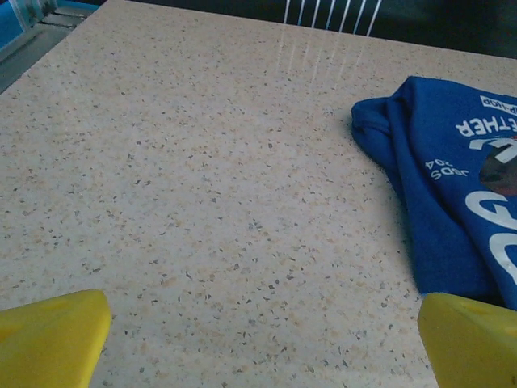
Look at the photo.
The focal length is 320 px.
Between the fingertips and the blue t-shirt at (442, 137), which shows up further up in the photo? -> The blue t-shirt at (442, 137).
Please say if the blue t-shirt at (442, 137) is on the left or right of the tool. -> Right.
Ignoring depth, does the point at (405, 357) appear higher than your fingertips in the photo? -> No.
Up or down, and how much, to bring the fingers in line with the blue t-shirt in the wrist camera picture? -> Up by 0.7cm.
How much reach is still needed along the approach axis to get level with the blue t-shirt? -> 15.5cm.
